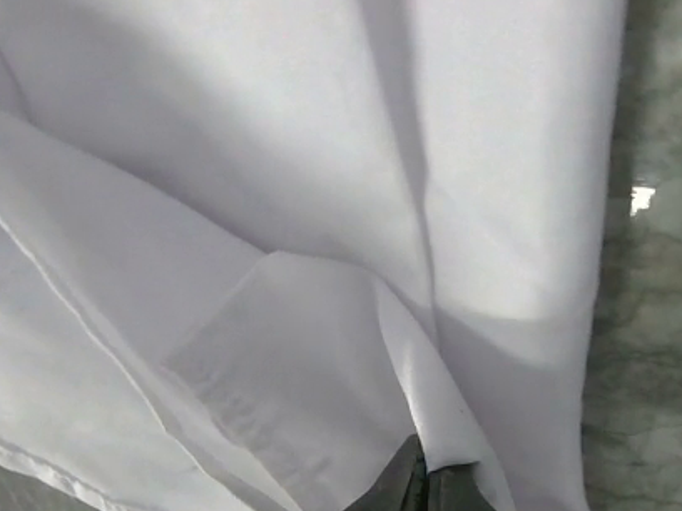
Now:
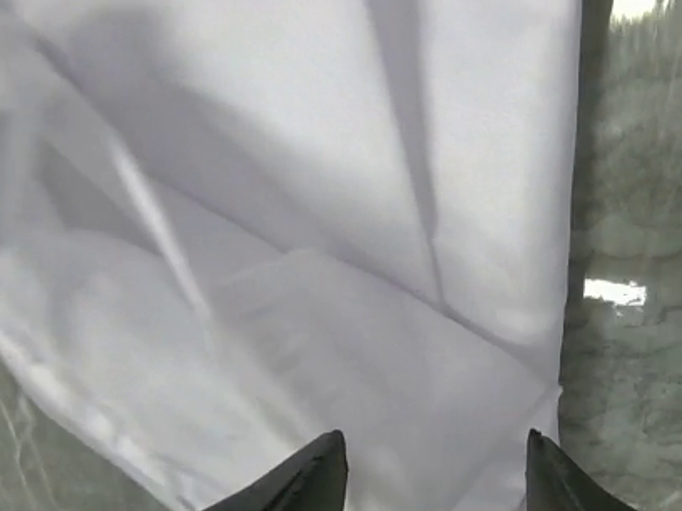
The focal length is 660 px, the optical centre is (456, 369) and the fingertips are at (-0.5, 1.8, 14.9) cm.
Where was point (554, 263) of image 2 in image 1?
[580, 241]
